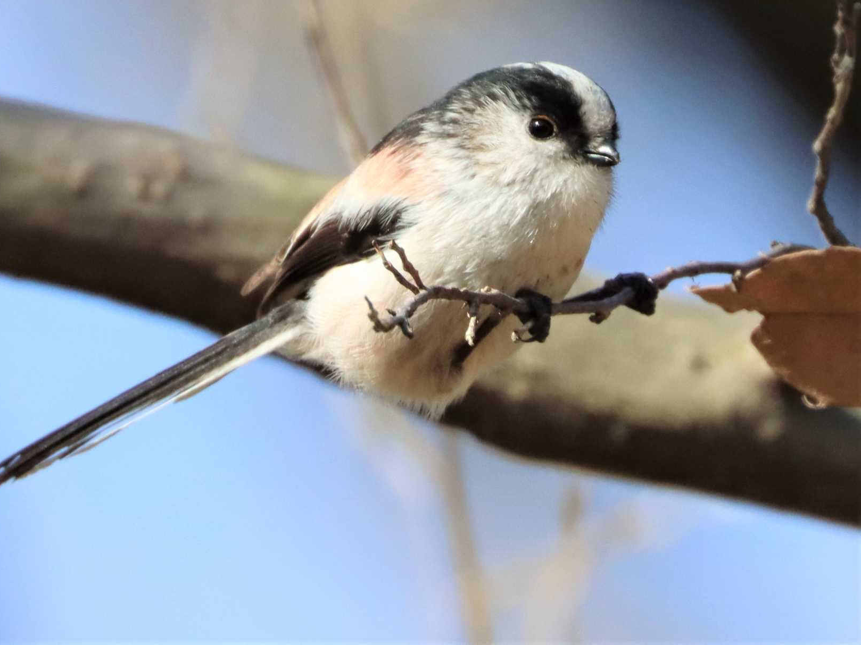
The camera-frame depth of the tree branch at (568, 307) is 9in.
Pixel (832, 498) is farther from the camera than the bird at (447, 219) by 2in.
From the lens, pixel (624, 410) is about 13in away.
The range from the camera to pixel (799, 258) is 9in.
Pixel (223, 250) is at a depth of 13in.
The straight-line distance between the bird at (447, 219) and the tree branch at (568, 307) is 2in.
